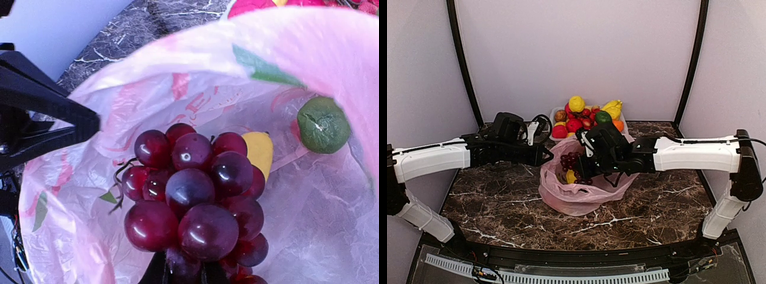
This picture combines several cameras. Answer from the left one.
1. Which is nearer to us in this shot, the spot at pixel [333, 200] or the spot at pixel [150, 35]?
the spot at pixel [333, 200]
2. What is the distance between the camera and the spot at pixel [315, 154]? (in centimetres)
~24.4cm
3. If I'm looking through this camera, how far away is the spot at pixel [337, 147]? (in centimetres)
~20.4cm
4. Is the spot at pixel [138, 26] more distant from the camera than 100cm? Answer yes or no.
no
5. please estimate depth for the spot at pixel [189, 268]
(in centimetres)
~6.4cm
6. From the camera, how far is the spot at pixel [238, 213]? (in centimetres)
~8.0cm
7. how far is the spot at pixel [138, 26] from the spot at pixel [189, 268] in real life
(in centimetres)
~54.4cm
